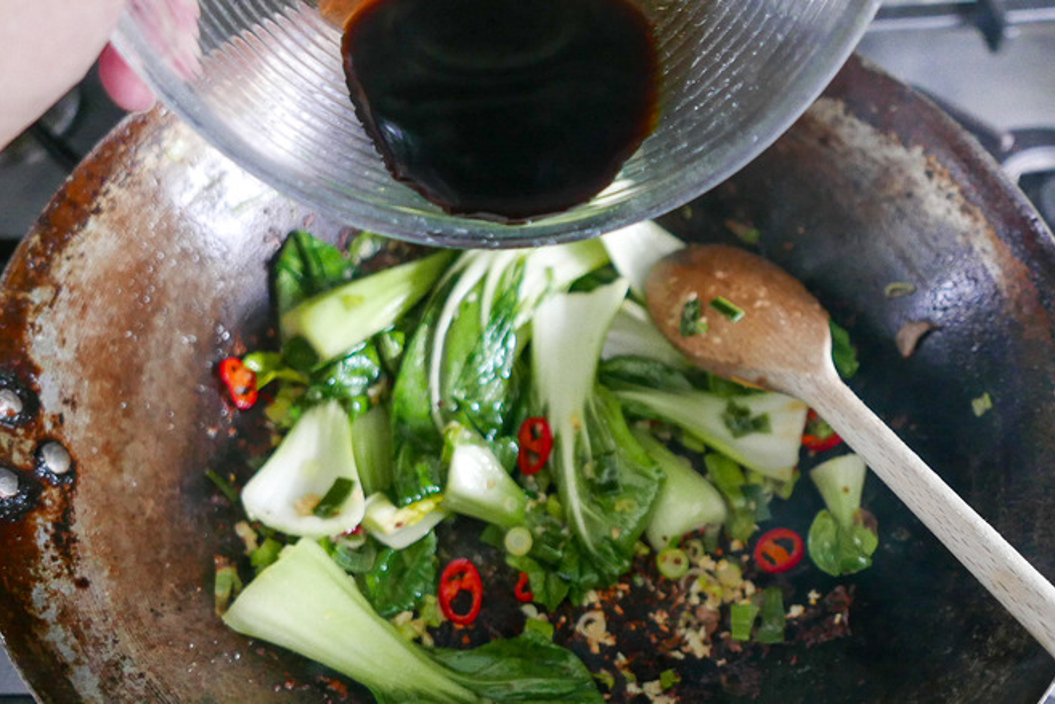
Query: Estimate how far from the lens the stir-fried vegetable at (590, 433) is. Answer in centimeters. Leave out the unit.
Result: 40.0
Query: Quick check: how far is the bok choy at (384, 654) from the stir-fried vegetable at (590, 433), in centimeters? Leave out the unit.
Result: 10.4
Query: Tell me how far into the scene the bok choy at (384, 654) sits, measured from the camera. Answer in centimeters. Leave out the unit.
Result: 35.8
